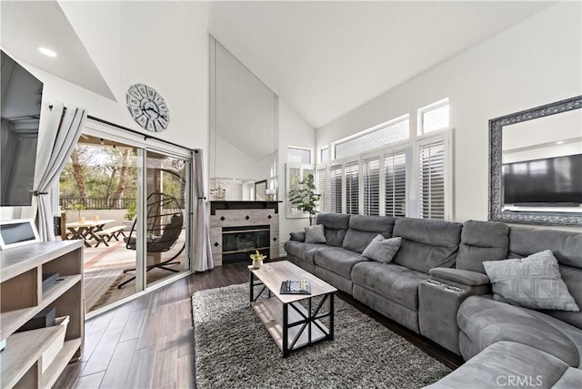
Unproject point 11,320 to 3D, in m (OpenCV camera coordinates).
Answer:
(-1.36, 0.61, 1.11)

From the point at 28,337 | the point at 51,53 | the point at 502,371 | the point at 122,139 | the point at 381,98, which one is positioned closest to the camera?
the point at 502,371

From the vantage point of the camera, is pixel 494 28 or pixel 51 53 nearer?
pixel 51 53

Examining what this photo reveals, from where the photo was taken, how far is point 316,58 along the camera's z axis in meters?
3.62

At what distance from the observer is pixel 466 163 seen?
2.64 metres

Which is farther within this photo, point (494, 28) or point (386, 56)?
point (386, 56)

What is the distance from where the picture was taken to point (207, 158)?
13.9ft

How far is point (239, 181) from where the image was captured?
468 centimetres

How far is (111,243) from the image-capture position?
2.75m

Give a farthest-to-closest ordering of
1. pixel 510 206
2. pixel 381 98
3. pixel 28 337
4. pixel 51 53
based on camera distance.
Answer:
pixel 381 98 > pixel 510 206 > pixel 51 53 > pixel 28 337

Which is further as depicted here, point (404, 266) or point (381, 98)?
point (381, 98)

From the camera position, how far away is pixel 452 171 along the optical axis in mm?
2781

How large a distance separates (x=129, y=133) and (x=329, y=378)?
127 inches

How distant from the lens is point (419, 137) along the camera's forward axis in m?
3.16

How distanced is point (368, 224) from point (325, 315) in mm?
1980

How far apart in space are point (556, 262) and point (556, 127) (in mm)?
1169

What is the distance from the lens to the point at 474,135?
2.58m

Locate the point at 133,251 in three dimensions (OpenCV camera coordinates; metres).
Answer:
(-2.05, 0.74, 2.96)

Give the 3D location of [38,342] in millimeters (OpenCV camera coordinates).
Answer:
(-1396, 820, 1264)

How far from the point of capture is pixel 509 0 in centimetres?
209

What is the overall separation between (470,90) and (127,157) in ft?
13.7

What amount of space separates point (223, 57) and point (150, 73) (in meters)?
1.86

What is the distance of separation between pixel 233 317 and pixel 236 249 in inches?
87.6
